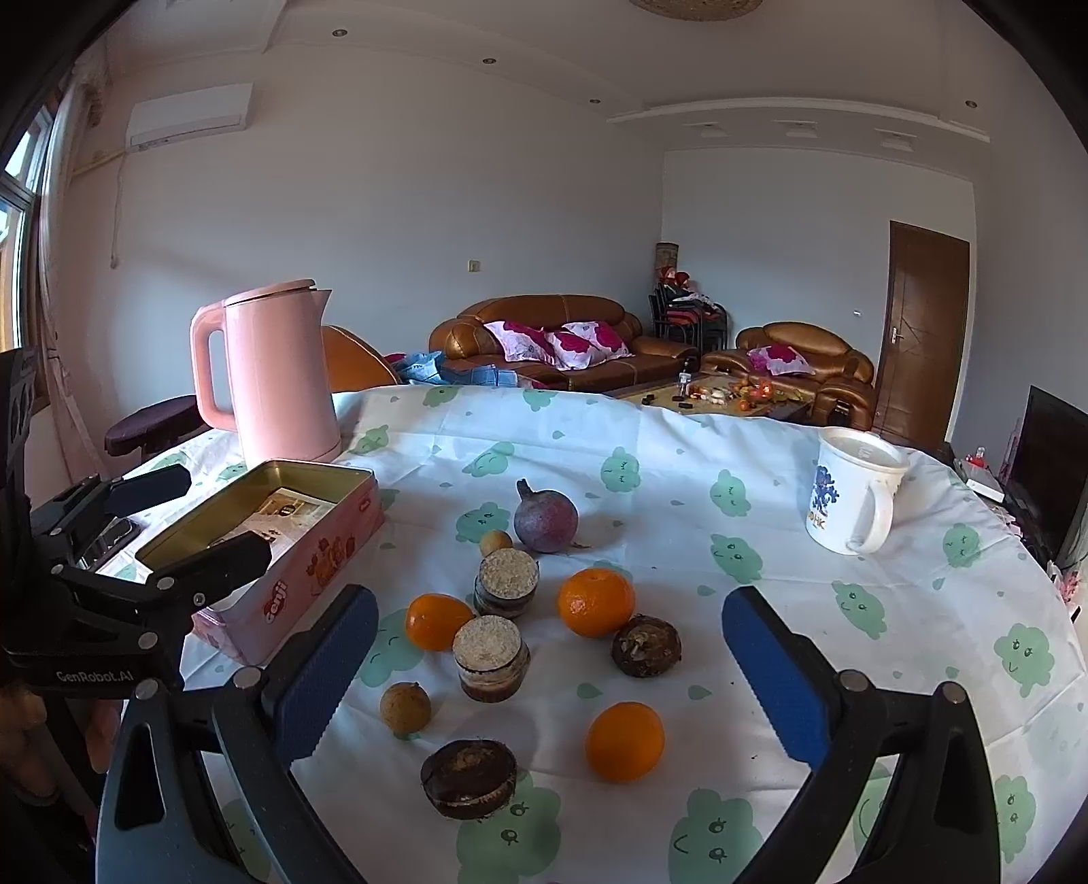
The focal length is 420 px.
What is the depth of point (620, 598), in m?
0.24
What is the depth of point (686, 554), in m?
0.32
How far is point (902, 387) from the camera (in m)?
2.88
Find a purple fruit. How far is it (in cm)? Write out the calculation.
Location: (546, 517)
Opposite edges: (542, 554), (548, 489)
Size in the image = sqrt((548 - 542)**2 + (554 - 489)**2) = 65 px
Actual size ~ 5.0 cm
Distance = focal length * actual size / size in the image = 420 * 5.0 / 65 = 32.3 cm
